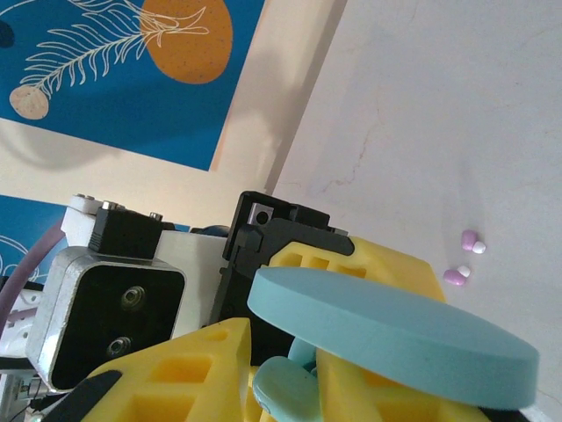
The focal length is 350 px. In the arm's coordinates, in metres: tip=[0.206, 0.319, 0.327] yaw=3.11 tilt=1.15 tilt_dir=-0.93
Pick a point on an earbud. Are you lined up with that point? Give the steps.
Earbud: pixel (294, 400)
Where the gripper would land if lowered straight down: right of the image
Offset right in the image ≈ 0.004 m
Offset up in the image ≈ -0.016 m
Image right, in the arm's axes = (cos(yaw), sin(yaw)) = (cos(3.11), sin(3.11)) = (-1.000, 0.032)
Image up, in the arm's axes = (-sin(yaw), cos(yaw)) = (-0.032, -1.000)
Move = offset right × image right + offset up × image up = 0.004 × (-1.000, 0.032) + (-0.016) × (-0.032, -1.000) = (-0.003, 0.016) m
New position = tip + move = (0.206, 0.319) + (-0.003, 0.016) = (0.203, 0.335) m
Distance to move = √((-0.003)² + 0.016²) = 0.016 m
Lined up (within 0.02 m)? 0.016 < 0.02, so yes
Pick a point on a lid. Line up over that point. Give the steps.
Lid: pixel (395, 330)
Where the gripper would land if lowered straight down: right of the image
Offset right in the image ≈ 0.043 m (as if seen from straight overhead; perspective puts the point's pixel left of the landing spot)
Offset up in the image ≈ 0.001 m
Image right, in the arm's axes = (cos(yaw), sin(yaw)) = (cos(3.11), sin(3.11)) = (-1.000, 0.032)
Image up, in the arm's axes = (-sin(yaw), cos(yaw)) = (-0.032, -1.000)
Move = offset right × image right + offset up × image up = 0.043 × (-1.000, 0.032) + 0.001 × (-0.032, -1.000) = (-0.043, 0.000) m
New position = tip + move = (0.206, 0.319) + (-0.043, 0.000) = (0.163, 0.319) m
Distance to move = √((-0.043)² + 0.000²) = 0.043 m
Already lined up (within 0.02 m)? 0.043 ≥ 0.02, so no
